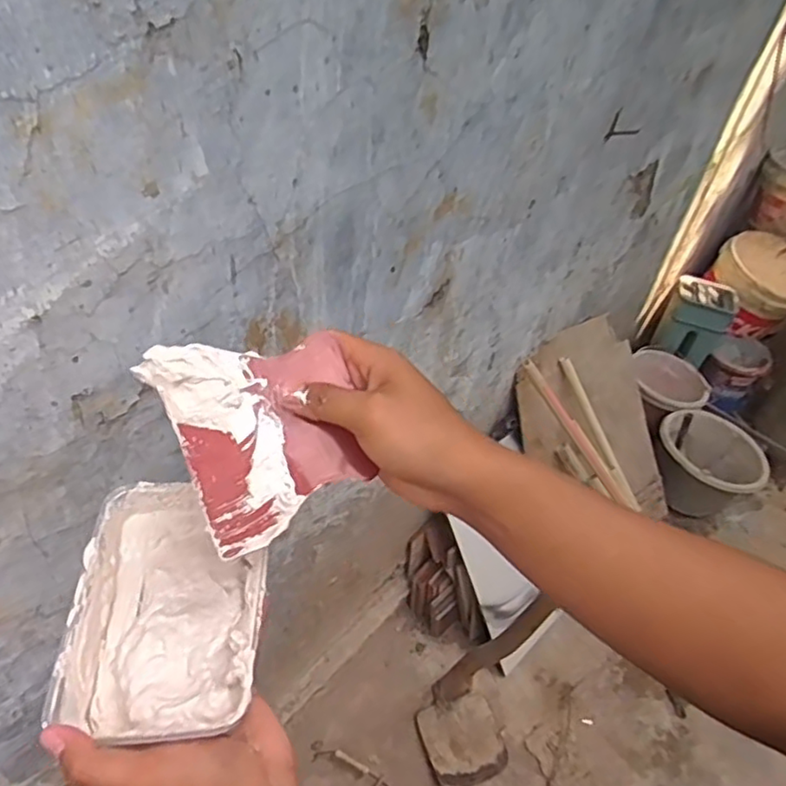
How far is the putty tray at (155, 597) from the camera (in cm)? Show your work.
Edges: (155, 483), (155, 743)
Actual size: about 16.9 cm
Size in pixels = 743 - 483 = 260 px
Focal length: about 650 px
Depth = focal length * actual size / size in pixels = 650 * 16.9 / 260 = 42.2 cm
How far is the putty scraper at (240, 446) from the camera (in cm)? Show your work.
Edges: (158, 345), (254, 551)
Actual size: about 13.4 cm
Size in pixels = sqrt((254 - 158)^2 + (551 - 345)^2) = 227 px
Depth = focal length * actual size / size in pixels = 650 * 13.4 / 227 = 38.4 cm
